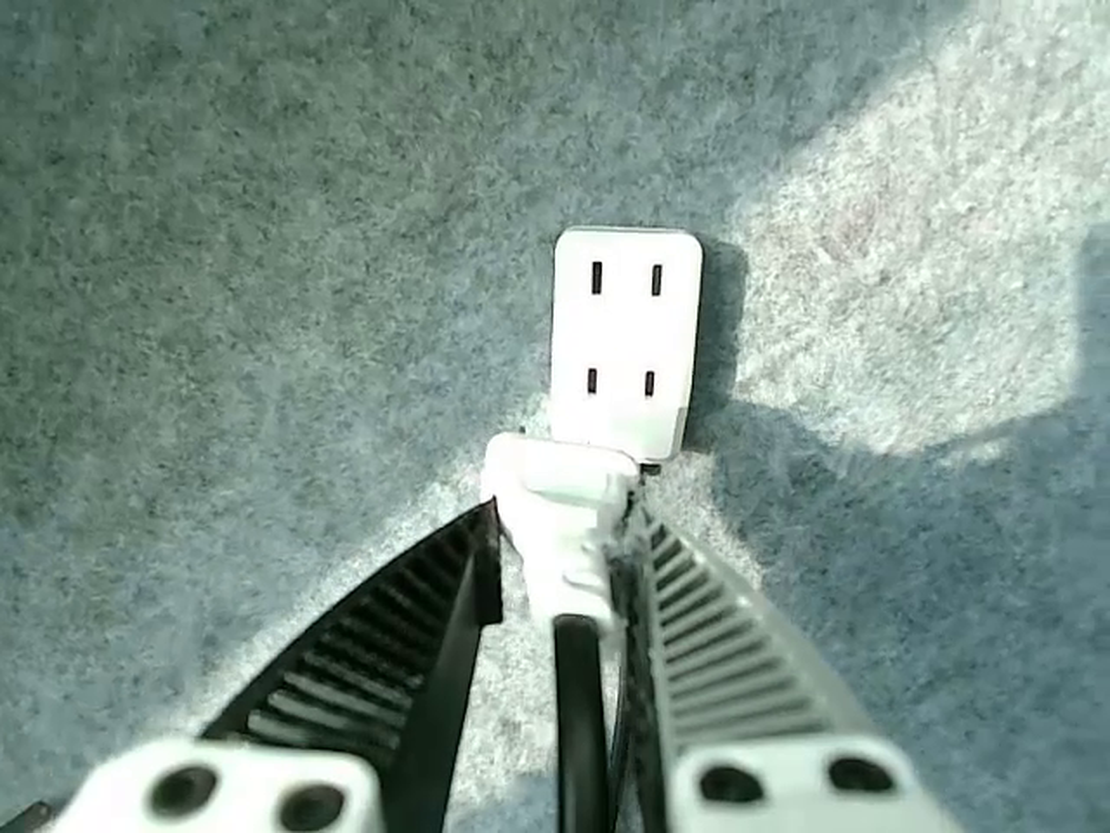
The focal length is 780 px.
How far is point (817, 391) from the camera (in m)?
0.181
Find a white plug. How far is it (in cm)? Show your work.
Position in the image: (626, 282)
Opposite edges: (551, 341), (695, 348)
Size in the image = √((695 − 551)² + (348 − 341)²) = 144 px
Real size ≈ 3.0 cm
Distance from the camera = focal length × real size / size in the image = 780 × 3.0 / 144 = 16.2 cm
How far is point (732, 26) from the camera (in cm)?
16.4
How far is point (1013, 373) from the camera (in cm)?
17.7
